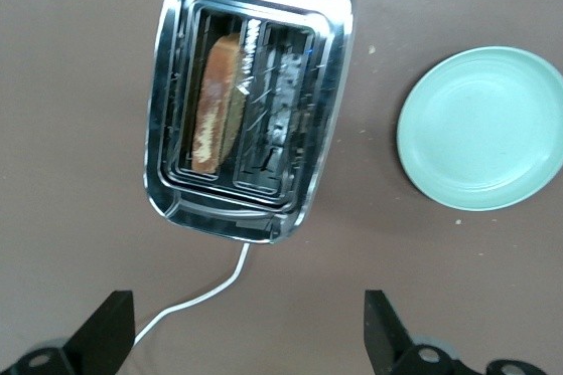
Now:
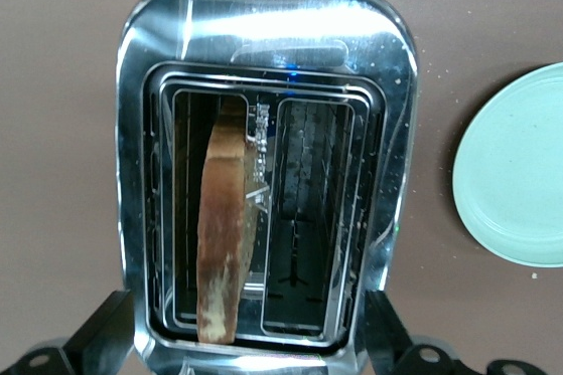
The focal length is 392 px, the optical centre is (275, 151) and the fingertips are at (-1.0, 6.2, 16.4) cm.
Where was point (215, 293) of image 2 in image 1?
[207, 123]
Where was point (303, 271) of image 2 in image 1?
[271, 166]
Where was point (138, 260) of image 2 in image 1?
[159, 120]
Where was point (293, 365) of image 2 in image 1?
[251, 211]
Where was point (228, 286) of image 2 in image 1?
[216, 120]
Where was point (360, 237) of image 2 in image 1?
[305, 123]
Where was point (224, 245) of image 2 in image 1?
[217, 92]
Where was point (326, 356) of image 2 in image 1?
[276, 209]
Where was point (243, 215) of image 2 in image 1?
[231, 79]
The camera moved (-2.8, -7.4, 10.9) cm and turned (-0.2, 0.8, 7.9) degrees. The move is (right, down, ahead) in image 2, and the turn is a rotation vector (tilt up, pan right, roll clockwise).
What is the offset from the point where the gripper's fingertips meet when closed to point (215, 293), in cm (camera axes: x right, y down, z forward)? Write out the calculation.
Same point in image 1: (207, 123)
Lens distortion: small
With the camera's turn undone = (207, 123) rotated by (0.2, -0.8, -7.9) degrees = (198, 132)
Disparity in y = 132 - 293 = -161 px
Pixels from centre = 132 - 151 = -19 px
Depth = (focal length * move down - pixels from centre * move ahead) / disparity = (392 * (-7.4) - (-19) * 10.9) / (-161) = (-2900.8 - (-207.1)) / (-161) = -2693.7 / (-161) = 16.7 cm
Right of the camera = (x - centre x) * depth / focal length = (215 - 275) * 16.7 / 392 = -2.6 cm
Down from the camera = (y - centre y) * depth / focal length = (293 - 151) * 16.7 / 392 = 6.0 cm
Offset = (right, down, depth) - fingertips = (-2.6, 6.0, 16.7) - (-1.0, 6.2, 16.4) = (-1.6, -0.2, 0.3) cm
Between the fingers? yes
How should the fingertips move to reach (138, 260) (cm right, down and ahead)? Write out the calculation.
Same point in image 1: (159, 120)
Lens distortion: small
With the camera's turn undone = (159, 120) rotated by (0.2, -0.8, -7.9) degrees = (150, 135)
Disparity in y = 135 - 260 = -125 px
Pixels from centre = 135 - 151 = -16 px
Depth = (focal length * move down - pixels from centre * move ahead) / disparity = (392 * (-7.4) - (-16) * 10.9) / (-125) = (-2900.8 - (-174.4)) / (-125) = -2726.4 / (-125) = 21.8 cm
Right of the camera ~ -7.7 cm
Down from the camera ~ 6.2 cm
Offset = (right, down, depth) - fingertips = (-7.7, 6.2, 21.8) - (-1.0, 6.2, 16.4) = (-6.7, 0.0, 5.4) cm
Between the fingers? no
